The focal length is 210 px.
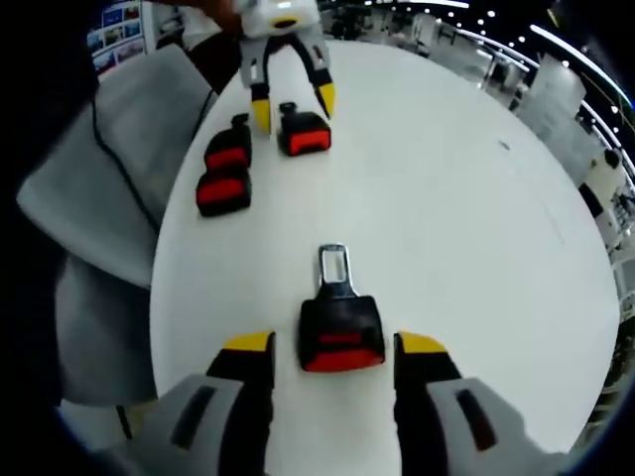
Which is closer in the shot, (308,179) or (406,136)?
(308,179)

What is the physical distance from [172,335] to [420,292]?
205mm

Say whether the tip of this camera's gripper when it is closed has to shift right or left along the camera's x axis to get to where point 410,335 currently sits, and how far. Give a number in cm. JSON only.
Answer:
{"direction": "right", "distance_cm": 4.0}

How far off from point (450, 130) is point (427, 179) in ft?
0.621

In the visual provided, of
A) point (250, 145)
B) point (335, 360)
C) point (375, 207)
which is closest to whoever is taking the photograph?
point (335, 360)

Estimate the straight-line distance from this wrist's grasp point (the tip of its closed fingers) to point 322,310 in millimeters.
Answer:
24

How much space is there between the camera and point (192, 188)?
19.9cm

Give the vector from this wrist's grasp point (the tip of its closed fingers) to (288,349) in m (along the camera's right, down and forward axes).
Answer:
(-0.029, 0.011, 0.005)

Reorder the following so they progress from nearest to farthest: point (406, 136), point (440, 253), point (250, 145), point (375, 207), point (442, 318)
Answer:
point (442, 318) → point (440, 253) → point (375, 207) → point (250, 145) → point (406, 136)

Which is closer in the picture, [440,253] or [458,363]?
[458,363]

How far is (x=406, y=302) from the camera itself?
148 mm

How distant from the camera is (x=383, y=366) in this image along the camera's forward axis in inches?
4.94

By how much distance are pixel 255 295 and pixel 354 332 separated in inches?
3.12

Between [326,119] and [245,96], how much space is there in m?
0.211

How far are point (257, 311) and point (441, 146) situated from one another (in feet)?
1.043

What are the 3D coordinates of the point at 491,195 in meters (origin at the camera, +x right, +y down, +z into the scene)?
(0.227, -0.065, 0.213)

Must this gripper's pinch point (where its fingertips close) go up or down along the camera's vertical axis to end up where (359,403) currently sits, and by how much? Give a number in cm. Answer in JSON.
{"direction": "down", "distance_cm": 4.8}

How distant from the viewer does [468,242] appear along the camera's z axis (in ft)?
0.576

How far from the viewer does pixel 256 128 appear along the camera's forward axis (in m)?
0.256

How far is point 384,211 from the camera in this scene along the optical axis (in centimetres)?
18.8

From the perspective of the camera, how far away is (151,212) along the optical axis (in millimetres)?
188

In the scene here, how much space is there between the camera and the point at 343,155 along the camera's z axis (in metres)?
0.225

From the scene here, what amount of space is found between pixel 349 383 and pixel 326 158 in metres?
0.217

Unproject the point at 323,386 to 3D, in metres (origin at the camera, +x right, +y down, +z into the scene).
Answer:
(0.000, 0.096, 0.119)

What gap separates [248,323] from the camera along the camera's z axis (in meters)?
0.137

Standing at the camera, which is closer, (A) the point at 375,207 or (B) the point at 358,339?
(B) the point at 358,339

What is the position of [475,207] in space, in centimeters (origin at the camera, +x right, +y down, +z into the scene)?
(17.9, -4.3, 19.9)
